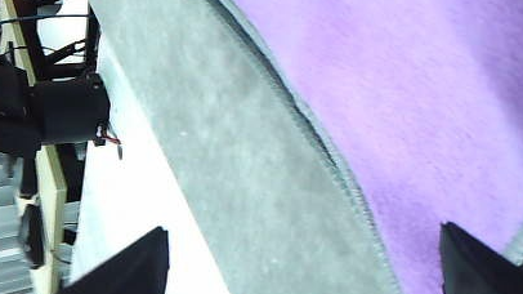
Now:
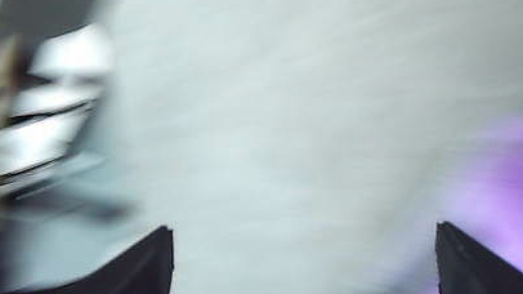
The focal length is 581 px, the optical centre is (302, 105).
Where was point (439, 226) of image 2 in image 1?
on the gripper
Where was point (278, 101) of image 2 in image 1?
out of view
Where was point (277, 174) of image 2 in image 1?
out of view
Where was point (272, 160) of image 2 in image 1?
out of view
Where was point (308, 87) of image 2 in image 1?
out of view
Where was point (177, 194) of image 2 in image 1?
out of view
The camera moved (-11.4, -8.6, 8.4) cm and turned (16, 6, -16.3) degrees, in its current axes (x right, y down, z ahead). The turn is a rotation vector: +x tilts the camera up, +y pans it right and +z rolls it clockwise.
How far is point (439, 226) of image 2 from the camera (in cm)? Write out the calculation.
Same point in image 1: it moves with the camera, so can't triangulate
Depth ≈ 13.1 cm
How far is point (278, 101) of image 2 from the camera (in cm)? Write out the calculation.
Same point in image 1: out of view, so can't triangulate
Depth ≈ 36.4 cm
